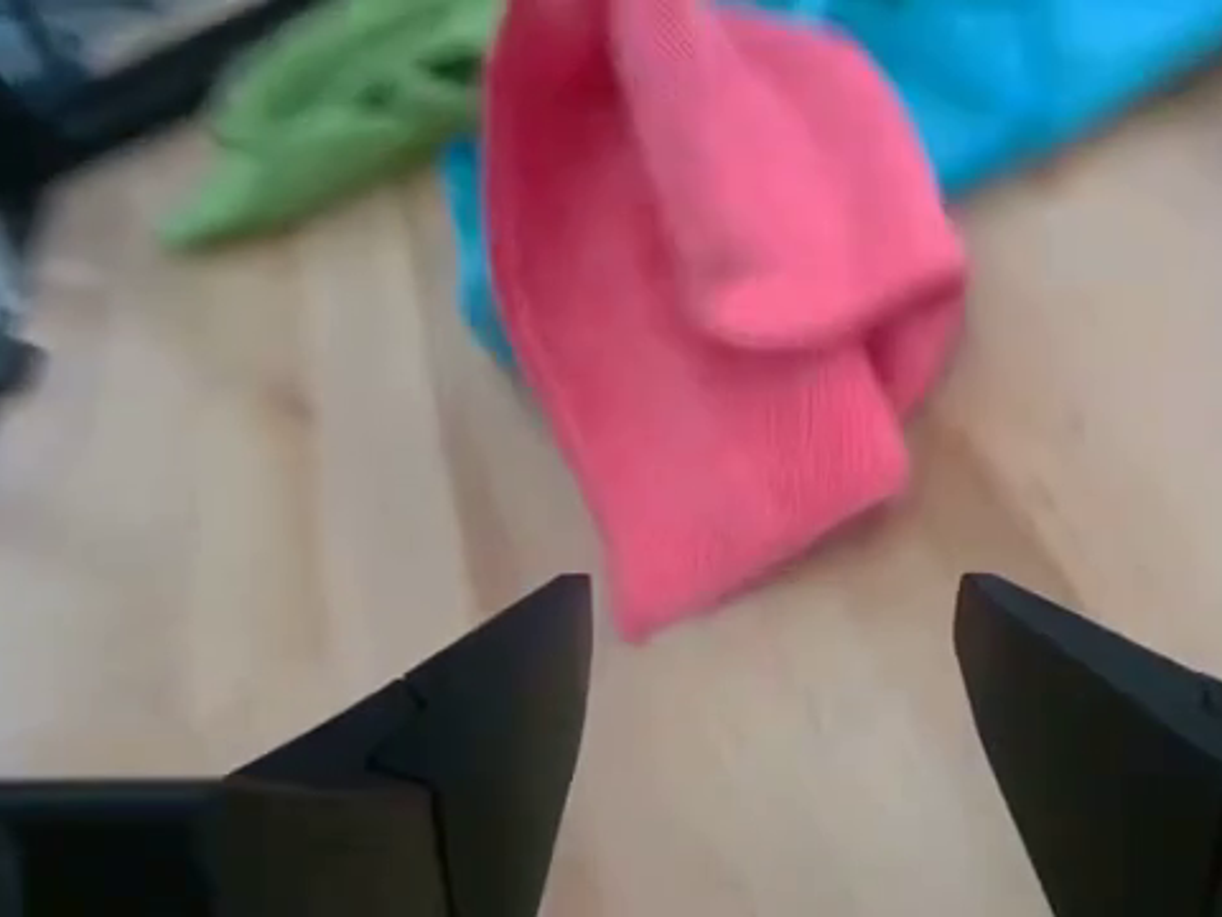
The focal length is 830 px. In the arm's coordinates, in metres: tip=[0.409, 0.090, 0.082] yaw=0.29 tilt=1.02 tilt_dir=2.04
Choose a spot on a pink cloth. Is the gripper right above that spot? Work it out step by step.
Pink cloth: at (716, 281)
Where the gripper would land: (876, 789)
Gap right in the image ≈ -0.020 m
Gap up in the image ≈ 0.108 m
Image right, in the arm's axes = (cos(yaw), sin(yaw)) = (cos(0.29), sin(0.29)) = (0.958, 0.286)
Image up, in the arm's axes = (-sin(yaw), cos(yaw)) = (-0.286, 0.958)
Move = gap right · image right + gap up · image up = -0.020 · (0.958, 0.286) + 0.108 · (-0.286, 0.958) = (-0.050, 0.098) m
Goal = tip + move = (0.409, 0.090) + (-0.050, 0.098) = (0.359, 0.188) m
Distance to move = √((-0.050)² + 0.098²) = 0.110 m
Lined up (within 0.02 m)? 0.110 ≥ 0.02, so no
